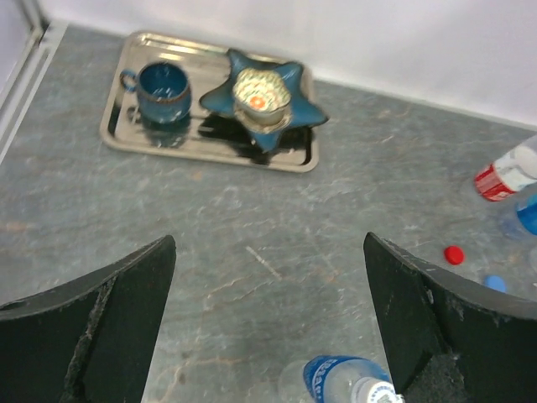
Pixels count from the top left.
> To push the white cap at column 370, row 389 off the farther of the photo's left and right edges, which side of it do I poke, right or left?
right
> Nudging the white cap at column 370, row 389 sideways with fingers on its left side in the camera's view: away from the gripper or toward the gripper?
away from the gripper
